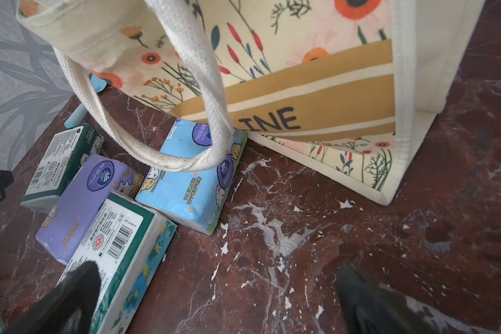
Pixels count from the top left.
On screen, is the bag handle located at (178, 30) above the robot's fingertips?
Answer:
Yes.
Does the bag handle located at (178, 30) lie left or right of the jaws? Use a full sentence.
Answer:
Relative to my fingers, the bag handle located at (178, 30) is on my left.
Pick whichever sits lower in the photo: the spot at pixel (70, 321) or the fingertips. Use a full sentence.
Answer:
In the photo, the spot at pixel (70, 321) appears lower than the fingertips.
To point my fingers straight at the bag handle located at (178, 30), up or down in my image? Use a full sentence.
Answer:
In the gripper's camera frame, the direction toward the bag handle located at (178, 30) is up.
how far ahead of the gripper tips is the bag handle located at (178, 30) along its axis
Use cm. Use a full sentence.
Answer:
The bag handle located at (178, 30) lies ahead of the gripper tips, along the gripper axis, by 5.2 centimetres.
